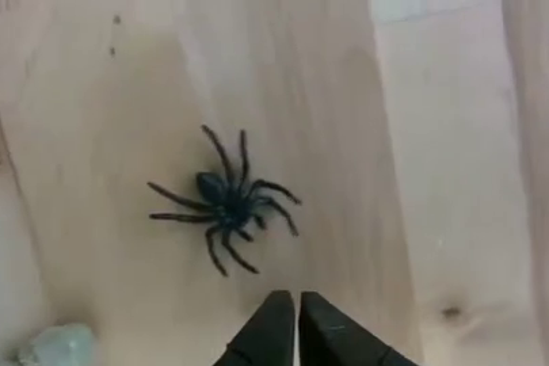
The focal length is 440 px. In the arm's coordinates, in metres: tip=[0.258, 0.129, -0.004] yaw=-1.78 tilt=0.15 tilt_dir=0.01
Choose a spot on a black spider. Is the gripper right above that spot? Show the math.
Black spider: at (232, 205)
Spot straight below the gripper: (303, 310)
Error right in the picture ≈ -0.017 m
Error up in the picture ≈ 0.028 m
Picture right, in the arm's axes = (cos(yaw), sin(yaw)) = (cos(-1.78), sin(-1.78)) = (-0.208, -0.978)
Picture up, in the arm's axes = (-sin(yaw), cos(yaw)) = (0.978, -0.208)
Move = error right × picture right + error up × picture up = -0.017 × (-0.208, -0.978) + 0.028 × (0.978, -0.208) = (0.031, 0.011) m
New position = tip + move = (0.258, 0.129) + (0.031, 0.011) = (0.289, 0.140) m
Length of the move = √(0.031² + 0.011²) = 0.033 m
Lined up (within 0.02 m)? 0.033 ≥ 0.02, so no
